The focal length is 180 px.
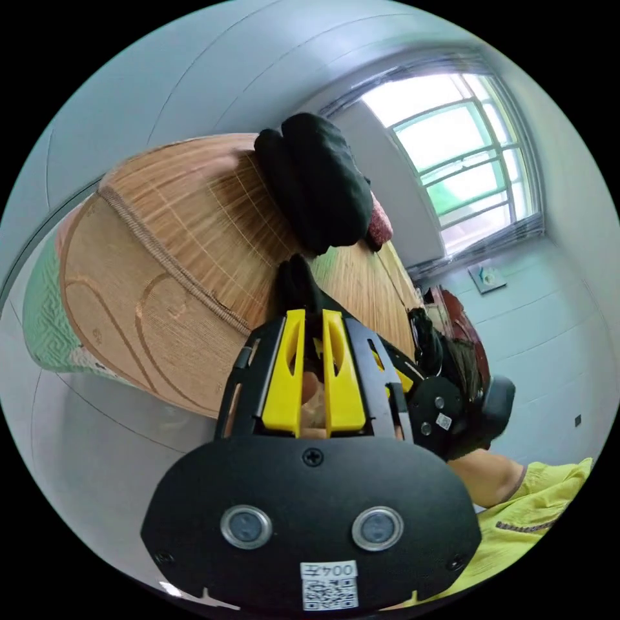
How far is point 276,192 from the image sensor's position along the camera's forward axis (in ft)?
0.990

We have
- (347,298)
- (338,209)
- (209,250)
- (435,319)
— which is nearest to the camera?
(209,250)

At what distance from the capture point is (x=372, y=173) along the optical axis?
1738 millimetres

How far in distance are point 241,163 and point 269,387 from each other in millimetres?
348

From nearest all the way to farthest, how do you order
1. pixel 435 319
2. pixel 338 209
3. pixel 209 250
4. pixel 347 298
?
pixel 209 250 < pixel 338 209 < pixel 347 298 < pixel 435 319

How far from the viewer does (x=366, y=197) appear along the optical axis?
1.148 ft

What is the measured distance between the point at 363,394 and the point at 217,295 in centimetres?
17.6

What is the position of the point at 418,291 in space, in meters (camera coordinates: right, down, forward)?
(1.441, -0.321, 2.199)

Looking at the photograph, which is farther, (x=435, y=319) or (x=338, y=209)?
(x=435, y=319)

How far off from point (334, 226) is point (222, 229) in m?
0.212

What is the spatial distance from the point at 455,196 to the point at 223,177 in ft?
9.707

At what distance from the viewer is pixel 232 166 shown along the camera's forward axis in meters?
0.218

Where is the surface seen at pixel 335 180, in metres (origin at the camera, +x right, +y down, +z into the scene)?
(0.043, -0.240, 0.272)

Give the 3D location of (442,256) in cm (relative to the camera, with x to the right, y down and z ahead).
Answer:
(208.2, -93.7, 239.0)

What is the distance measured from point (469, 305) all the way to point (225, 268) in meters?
2.920

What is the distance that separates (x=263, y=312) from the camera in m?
0.233

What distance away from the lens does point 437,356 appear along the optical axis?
0.996m

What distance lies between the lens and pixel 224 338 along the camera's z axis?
19.6 cm

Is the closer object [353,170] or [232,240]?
[232,240]

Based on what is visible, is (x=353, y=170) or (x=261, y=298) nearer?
(x=261, y=298)

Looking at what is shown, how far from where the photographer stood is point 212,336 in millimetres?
190

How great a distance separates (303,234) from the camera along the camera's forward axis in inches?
13.53
